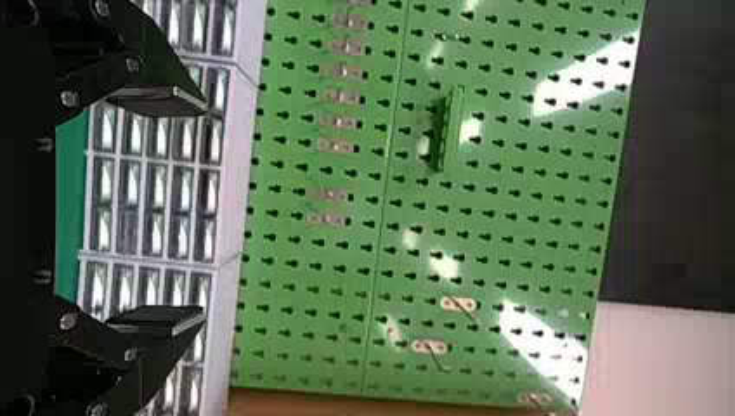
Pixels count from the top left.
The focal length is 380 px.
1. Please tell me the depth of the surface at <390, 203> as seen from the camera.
approximately 783mm
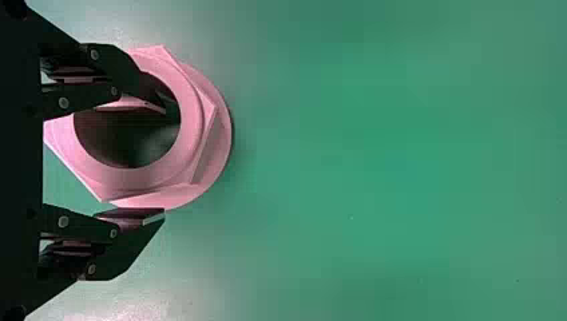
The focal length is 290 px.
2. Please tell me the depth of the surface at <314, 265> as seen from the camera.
approximately 226mm
